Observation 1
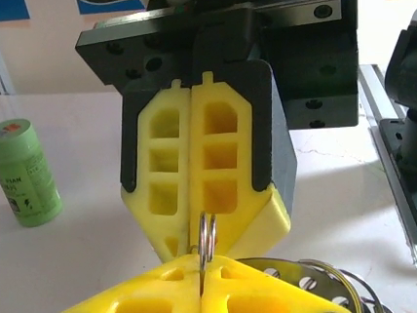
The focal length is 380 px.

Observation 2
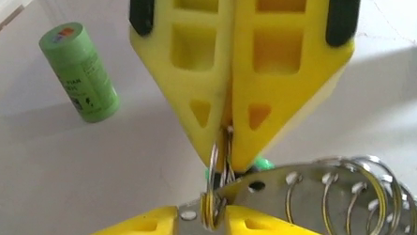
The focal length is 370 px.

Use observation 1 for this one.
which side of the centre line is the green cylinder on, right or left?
left
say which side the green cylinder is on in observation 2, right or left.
left
